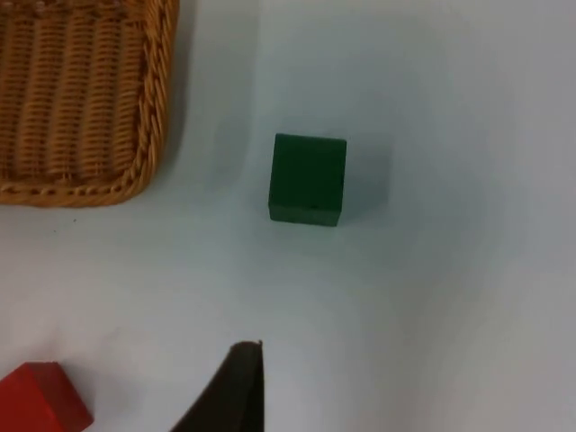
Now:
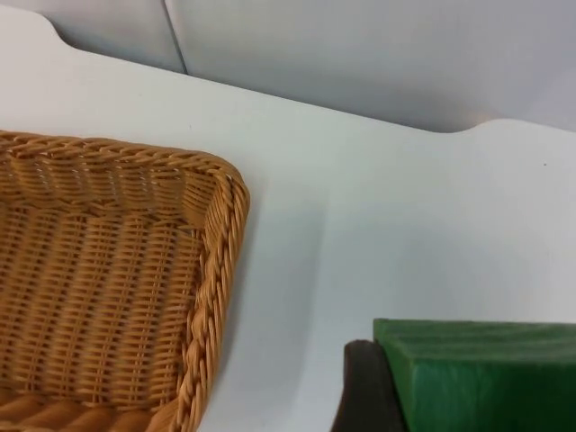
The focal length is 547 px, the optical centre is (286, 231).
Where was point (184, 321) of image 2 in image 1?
[136, 104]
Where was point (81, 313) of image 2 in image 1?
[41, 106]
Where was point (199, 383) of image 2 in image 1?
[152, 134]
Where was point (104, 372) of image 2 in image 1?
[70, 152]
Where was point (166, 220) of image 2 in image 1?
[107, 15]
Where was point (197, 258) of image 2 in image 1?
[141, 48]
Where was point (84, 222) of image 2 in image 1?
[31, 25]
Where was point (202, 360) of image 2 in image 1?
[152, 116]
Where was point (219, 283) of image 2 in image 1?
[160, 49]
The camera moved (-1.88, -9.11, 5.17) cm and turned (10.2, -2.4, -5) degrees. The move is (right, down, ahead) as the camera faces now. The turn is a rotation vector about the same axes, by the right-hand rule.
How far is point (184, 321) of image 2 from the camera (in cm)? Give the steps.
In image 1: (136, 104)
Lens distortion: small
Without the rotation = (136, 104) rotated by (-10.2, 2.4, 5) degrees = (171, 193)
Parallax in y = 193 − 321 = -128 px
Pixels from centre = 193 − 231 = -38 px
Depth = (focal length × move down − pixels from centre × move ahead) ÷ parallax = (547 × (-9.11) − (-38) × 5.17) ÷ (-128) = (-4983.17 − (-196.46)) ÷ (-128) = -4786.71 ÷ (-128) = 37.4 cm
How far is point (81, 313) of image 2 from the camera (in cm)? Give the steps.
In image 1: (41, 106)
Lens distortion: small
Without the rotation = (41, 106) rotated by (-10.2, 2.4, 5) degrees = (81, 188)
Parallax in y = 188 − 313 = -125 px
Pixels from centre = 188 − 231 = -43 px
Depth = (focal length × move down − pixels from centre × move ahead) ÷ parallax = (547 × (-9.11) − (-43) × 5.17) ÷ (-125) = (-4983.17 − (-222.31)) ÷ (-125) = -4760.86 ÷ (-125) = 38.1 cm
